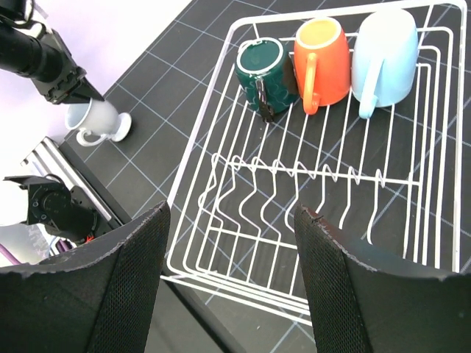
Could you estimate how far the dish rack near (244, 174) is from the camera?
476mm
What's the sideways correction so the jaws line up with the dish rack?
right 15mm
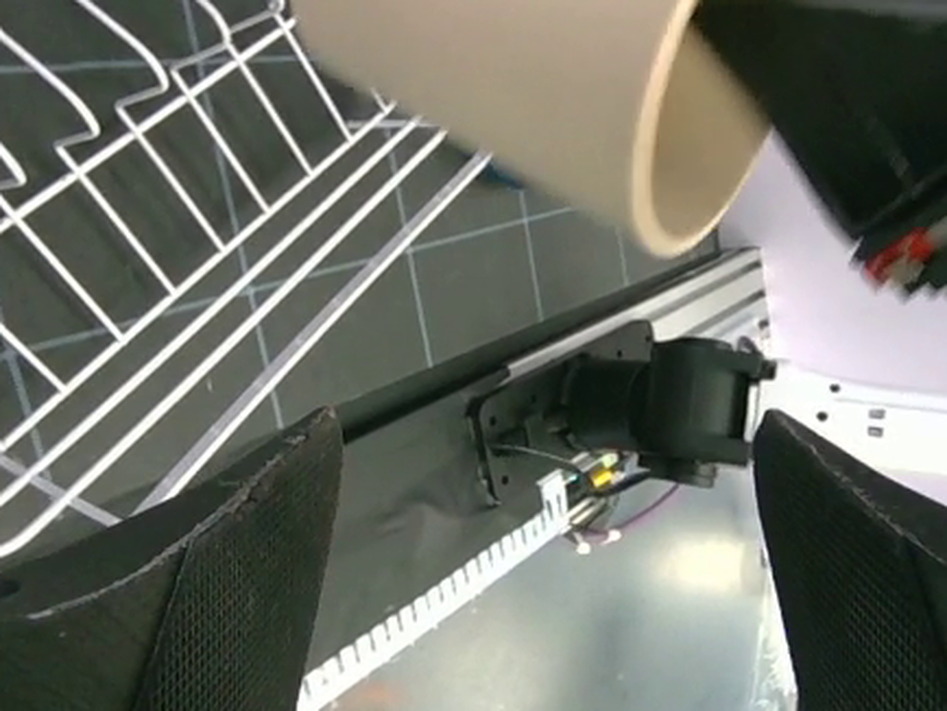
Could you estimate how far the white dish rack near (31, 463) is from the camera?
342mm
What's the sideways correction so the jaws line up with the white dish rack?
left 210mm
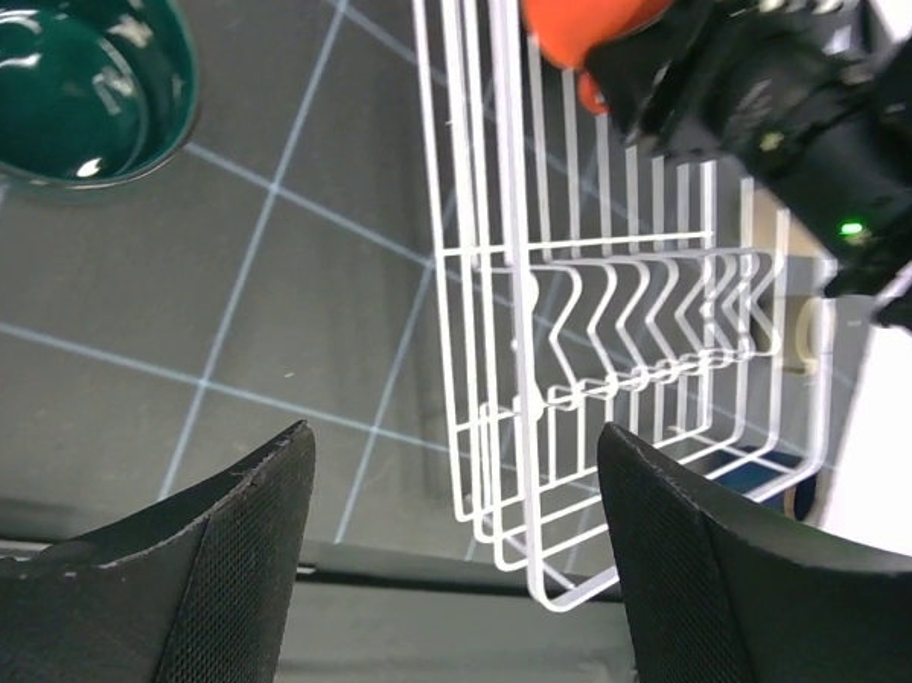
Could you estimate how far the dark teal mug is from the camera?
256mm
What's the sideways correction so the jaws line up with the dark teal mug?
left 159mm
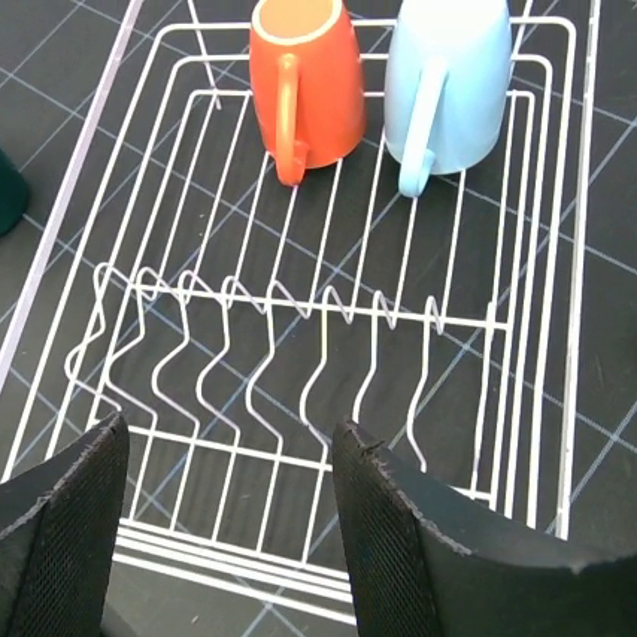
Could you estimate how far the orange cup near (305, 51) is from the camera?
364mm
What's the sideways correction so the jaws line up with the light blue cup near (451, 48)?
right 124mm
